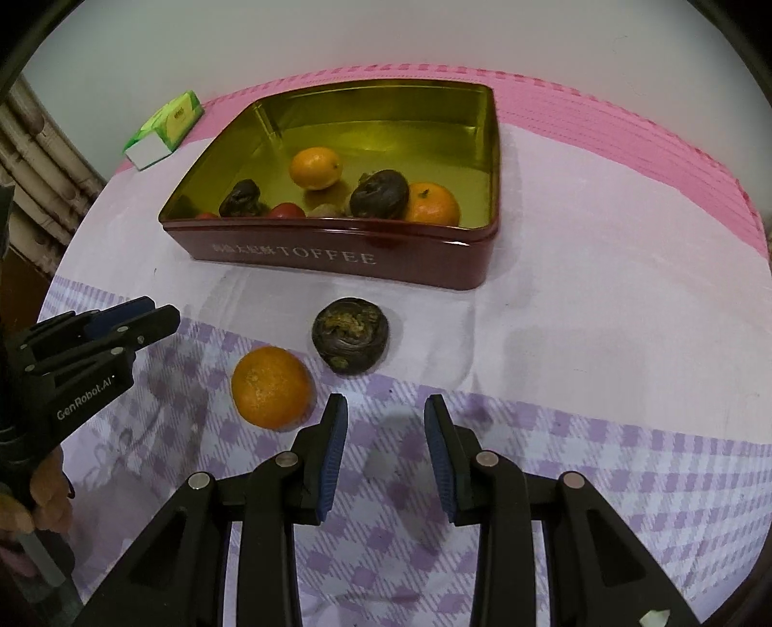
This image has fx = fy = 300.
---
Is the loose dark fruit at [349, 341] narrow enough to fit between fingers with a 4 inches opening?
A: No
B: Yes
B
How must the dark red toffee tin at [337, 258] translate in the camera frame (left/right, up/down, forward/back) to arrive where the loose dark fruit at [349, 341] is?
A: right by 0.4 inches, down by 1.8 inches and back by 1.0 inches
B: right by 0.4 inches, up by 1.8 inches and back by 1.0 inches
A
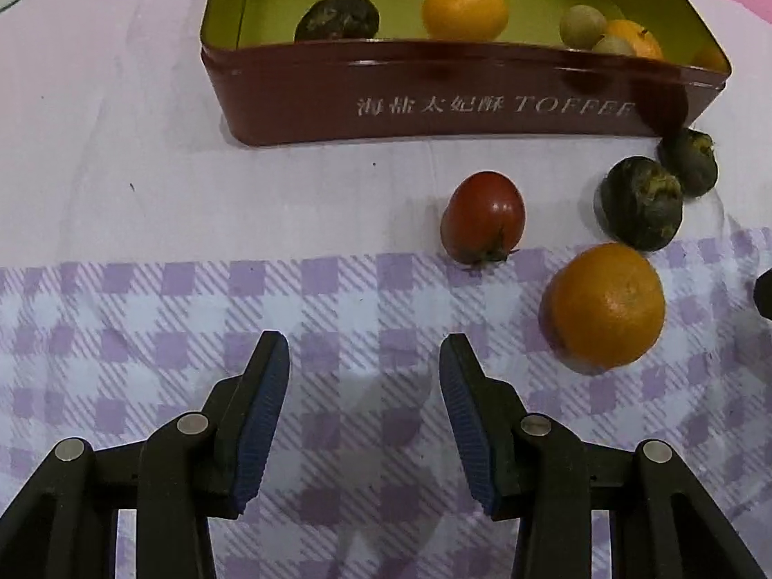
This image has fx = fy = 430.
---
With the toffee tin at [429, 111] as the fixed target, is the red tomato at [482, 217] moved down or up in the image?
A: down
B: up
B
